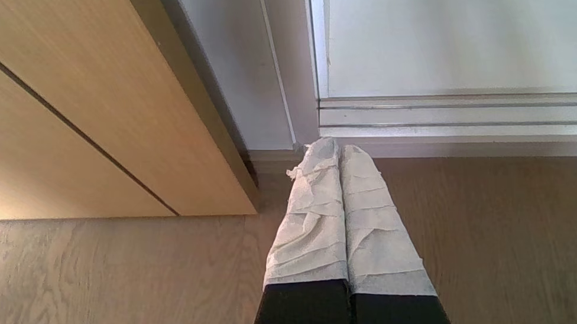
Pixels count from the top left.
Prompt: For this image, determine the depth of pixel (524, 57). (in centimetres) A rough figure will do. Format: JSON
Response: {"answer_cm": 76}

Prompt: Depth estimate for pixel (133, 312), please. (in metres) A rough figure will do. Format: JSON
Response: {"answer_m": 0.67}

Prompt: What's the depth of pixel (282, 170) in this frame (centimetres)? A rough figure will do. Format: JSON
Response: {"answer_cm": 77}

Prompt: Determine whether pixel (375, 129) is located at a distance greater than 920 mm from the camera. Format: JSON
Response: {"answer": false}

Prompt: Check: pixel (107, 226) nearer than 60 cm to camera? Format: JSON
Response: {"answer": false}

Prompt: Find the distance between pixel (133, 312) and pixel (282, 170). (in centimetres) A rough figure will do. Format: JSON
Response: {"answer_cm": 37}

